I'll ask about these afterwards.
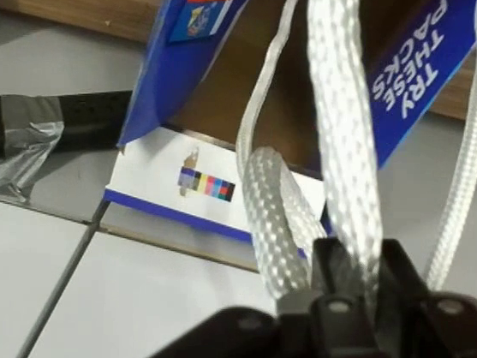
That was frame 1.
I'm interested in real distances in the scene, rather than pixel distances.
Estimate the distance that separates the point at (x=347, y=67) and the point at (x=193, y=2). 0.229 metres
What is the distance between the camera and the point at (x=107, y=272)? 0.459 metres
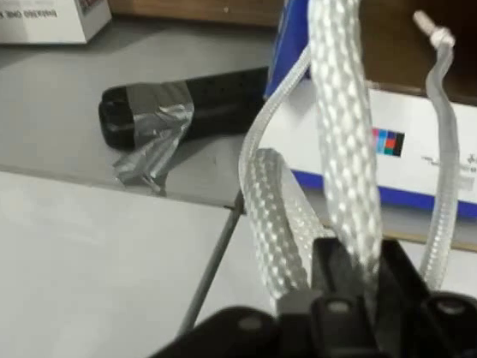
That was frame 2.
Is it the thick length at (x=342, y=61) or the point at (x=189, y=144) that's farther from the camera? the point at (x=189, y=144)
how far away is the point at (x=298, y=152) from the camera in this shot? 0.403 metres
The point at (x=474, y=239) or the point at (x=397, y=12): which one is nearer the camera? the point at (x=474, y=239)
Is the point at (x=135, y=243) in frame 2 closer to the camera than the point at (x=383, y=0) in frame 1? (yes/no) yes
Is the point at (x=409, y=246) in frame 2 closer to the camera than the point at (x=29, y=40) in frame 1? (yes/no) yes
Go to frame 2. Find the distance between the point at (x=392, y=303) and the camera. 0.146 metres
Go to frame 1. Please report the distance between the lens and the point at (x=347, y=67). 0.159 metres
